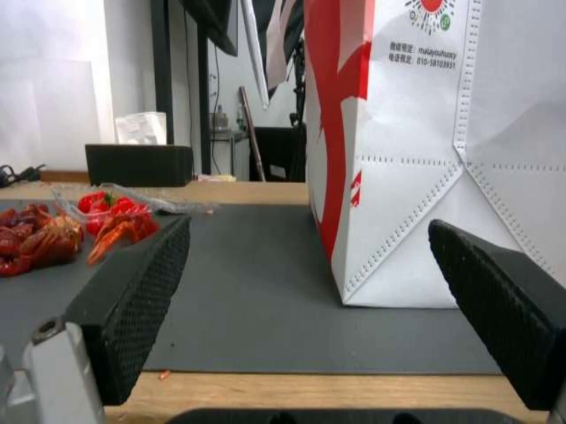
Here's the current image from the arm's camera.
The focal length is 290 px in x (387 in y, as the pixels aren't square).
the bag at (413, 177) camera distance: 23.3 centimeters
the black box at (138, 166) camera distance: 71.9 centimeters
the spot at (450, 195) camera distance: 23.8 centimeters
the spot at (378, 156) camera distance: 22.7 centimeters
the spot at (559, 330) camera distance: 6.9 centimeters
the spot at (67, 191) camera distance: 67.7 centimeters
